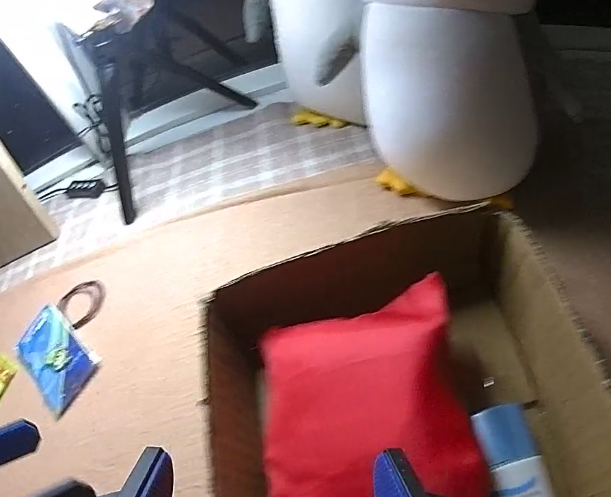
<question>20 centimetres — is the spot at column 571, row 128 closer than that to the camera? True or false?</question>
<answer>false</answer>
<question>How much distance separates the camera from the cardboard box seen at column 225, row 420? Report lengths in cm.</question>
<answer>18.4</answer>
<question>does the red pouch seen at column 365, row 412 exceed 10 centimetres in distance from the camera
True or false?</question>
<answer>true</answer>
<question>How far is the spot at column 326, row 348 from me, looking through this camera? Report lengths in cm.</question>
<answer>18.9</answer>
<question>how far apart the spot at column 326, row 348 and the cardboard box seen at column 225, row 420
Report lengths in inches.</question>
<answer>2.3</answer>
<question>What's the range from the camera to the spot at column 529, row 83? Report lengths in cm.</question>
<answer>21.3</answer>
